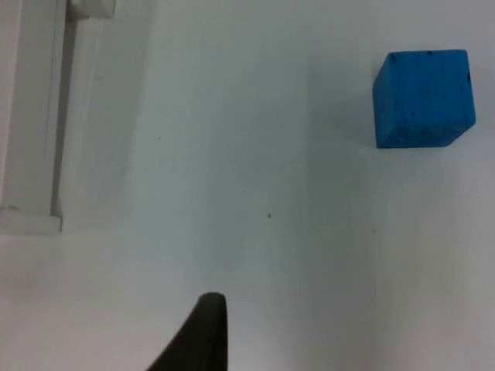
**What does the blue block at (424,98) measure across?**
My estimate is 6.8 centimeters.

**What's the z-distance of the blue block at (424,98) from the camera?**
Around 29.2 centimeters.

